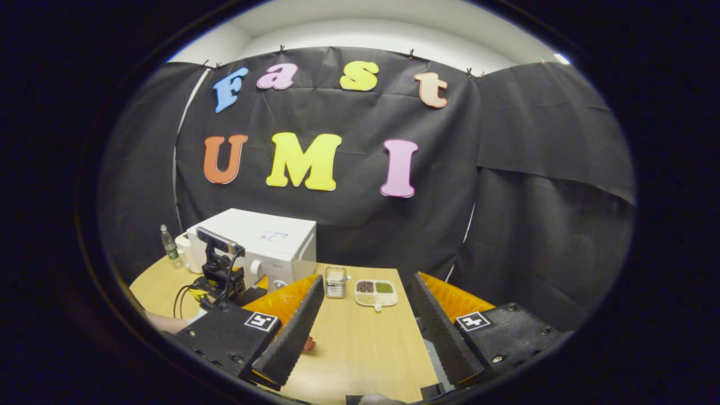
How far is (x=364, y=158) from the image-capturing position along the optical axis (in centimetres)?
83.7

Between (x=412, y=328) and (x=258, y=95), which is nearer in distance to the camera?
(x=412, y=328)

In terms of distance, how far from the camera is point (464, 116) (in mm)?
789

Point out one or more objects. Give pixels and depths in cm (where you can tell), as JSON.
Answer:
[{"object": "microwave", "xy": [264, 242], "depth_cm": 46.5}, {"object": "wire basket", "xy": [336, 281]}, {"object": "wooden table", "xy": [365, 354]}]

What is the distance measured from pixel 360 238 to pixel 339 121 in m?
0.67

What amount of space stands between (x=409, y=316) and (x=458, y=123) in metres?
1.07

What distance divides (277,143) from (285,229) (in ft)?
1.73

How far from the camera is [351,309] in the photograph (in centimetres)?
53.1

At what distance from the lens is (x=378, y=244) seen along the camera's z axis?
3.007ft

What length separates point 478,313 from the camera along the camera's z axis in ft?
0.21

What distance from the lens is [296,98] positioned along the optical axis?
73.0 centimetres

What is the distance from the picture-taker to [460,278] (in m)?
0.91

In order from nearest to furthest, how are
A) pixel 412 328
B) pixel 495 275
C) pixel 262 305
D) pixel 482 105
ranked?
pixel 262 305 < pixel 412 328 < pixel 495 275 < pixel 482 105

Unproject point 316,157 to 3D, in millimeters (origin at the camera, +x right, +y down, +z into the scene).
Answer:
(-226, -278, 825)

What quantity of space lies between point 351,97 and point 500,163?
838mm

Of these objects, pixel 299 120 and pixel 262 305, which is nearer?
pixel 262 305

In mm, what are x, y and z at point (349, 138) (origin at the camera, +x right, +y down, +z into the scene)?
(-65, -384, 818)

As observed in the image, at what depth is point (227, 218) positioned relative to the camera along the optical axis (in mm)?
559
